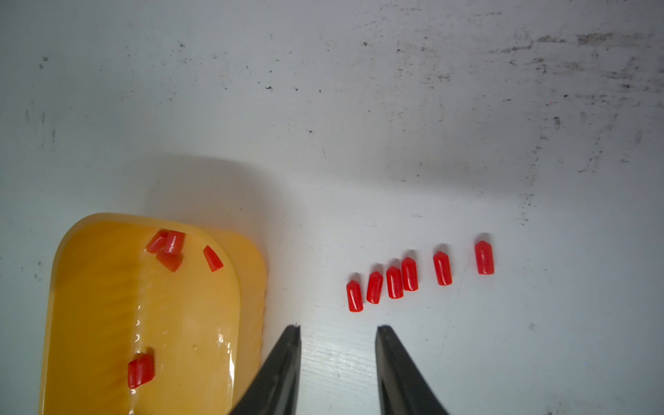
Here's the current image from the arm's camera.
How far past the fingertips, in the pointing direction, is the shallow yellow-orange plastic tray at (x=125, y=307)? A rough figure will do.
0.10 m from the fingertips.
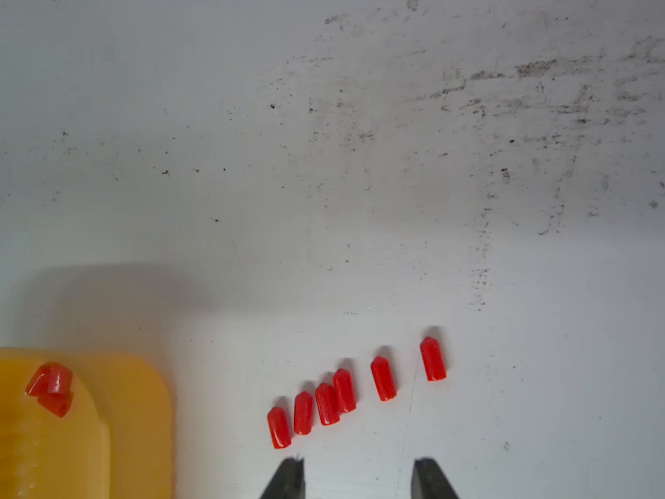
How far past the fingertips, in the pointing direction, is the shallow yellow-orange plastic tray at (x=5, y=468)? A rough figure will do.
0.12 m from the fingertips.
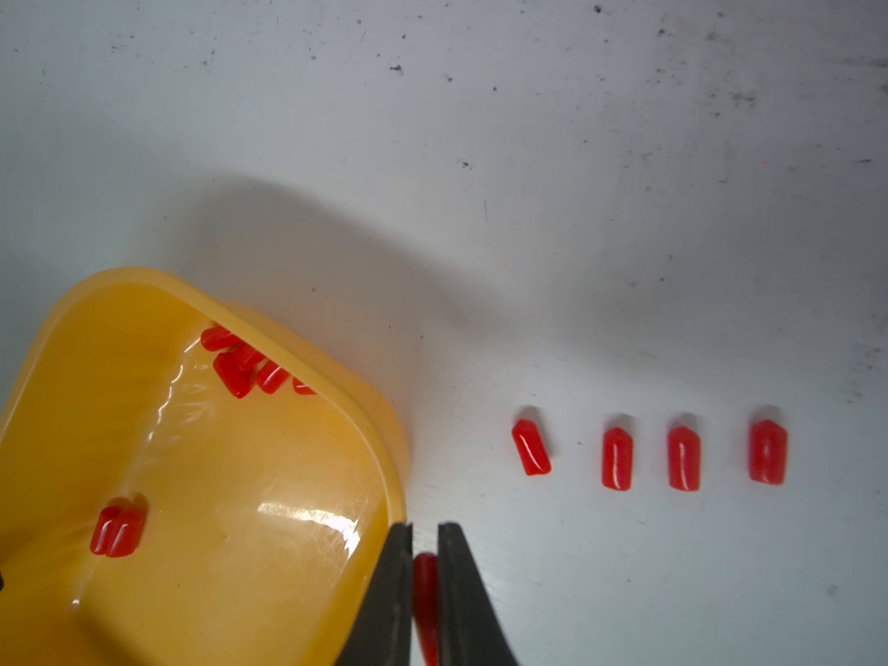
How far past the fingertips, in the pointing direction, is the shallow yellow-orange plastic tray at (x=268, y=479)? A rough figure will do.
0.08 m from the fingertips.
